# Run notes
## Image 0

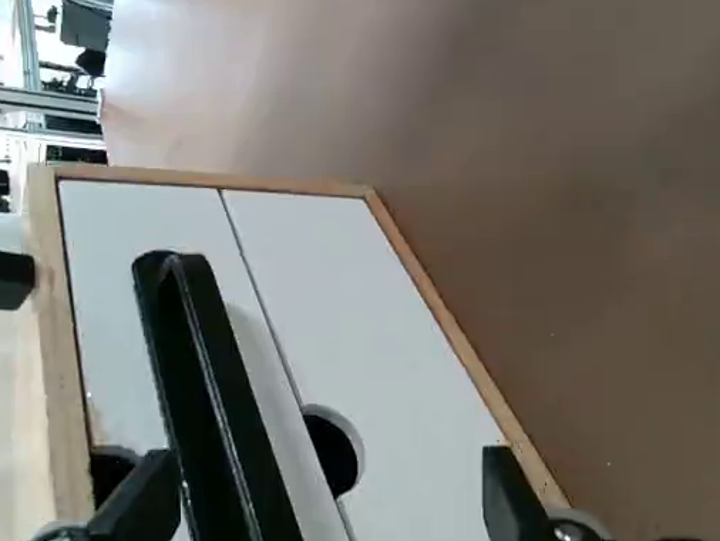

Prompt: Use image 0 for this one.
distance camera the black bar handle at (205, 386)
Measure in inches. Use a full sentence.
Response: The z-distance from the camera to the black bar handle at (205, 386) is 7.8 inches.

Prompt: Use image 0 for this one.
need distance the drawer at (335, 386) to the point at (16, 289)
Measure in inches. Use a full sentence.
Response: The distance separating the drawer at (335, 386) and the point at (16, 289) is roughly 5.4 inches.

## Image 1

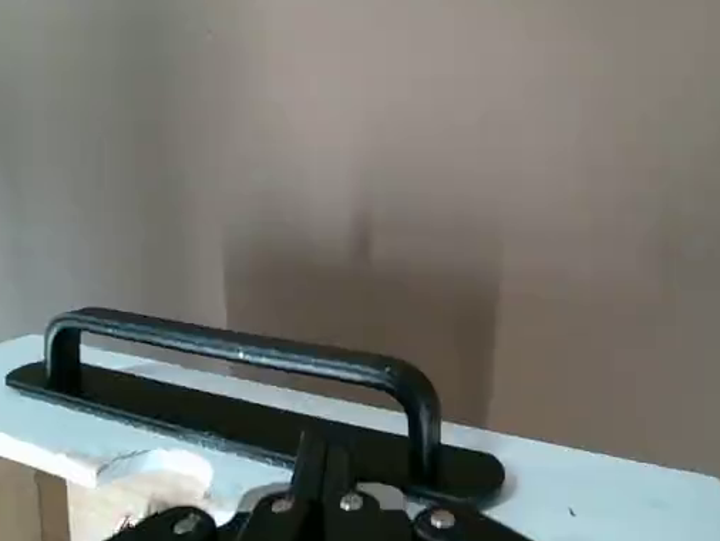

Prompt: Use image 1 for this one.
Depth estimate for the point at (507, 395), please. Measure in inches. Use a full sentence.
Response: Measured from the camera, the point at (507, 395) is 12.2 inches away.

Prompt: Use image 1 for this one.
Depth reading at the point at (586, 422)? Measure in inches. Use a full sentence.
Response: Along the camera's viewing axis, the point at (586, 422) is 11.6 inches out.

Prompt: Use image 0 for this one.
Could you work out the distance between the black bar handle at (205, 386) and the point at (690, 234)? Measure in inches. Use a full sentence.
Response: The segment joining the black bar handle at (205, 386) and the point at (690, 234) has a length of 7.6 inches.

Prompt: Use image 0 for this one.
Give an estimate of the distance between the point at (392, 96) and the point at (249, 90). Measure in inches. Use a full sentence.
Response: The segment joining the point at (392, 96) and the point at (249, 90) has a length of 9.8 inches.

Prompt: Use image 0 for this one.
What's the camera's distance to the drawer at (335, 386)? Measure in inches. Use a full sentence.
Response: The camera's distance to the drawer at (335, 386) comes out to 9.8 inches.

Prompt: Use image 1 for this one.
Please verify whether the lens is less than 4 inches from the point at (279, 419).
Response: no

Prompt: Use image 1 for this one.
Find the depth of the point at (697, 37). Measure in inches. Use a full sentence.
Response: The image puts the point at (697, 37) at a depth of 9.4 inches.

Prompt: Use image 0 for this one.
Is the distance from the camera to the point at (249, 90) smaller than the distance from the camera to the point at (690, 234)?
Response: no

